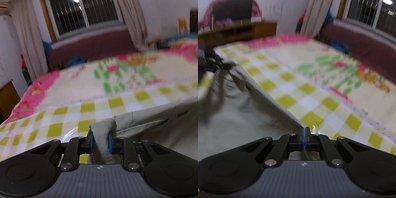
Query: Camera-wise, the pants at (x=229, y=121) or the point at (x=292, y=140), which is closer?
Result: The point at (x=292, y=140)
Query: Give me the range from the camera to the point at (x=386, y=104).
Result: About 17.7 inches
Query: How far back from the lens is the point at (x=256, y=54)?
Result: About 23.3 inches
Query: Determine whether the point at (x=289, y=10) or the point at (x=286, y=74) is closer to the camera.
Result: The point at (x=286, y=74)
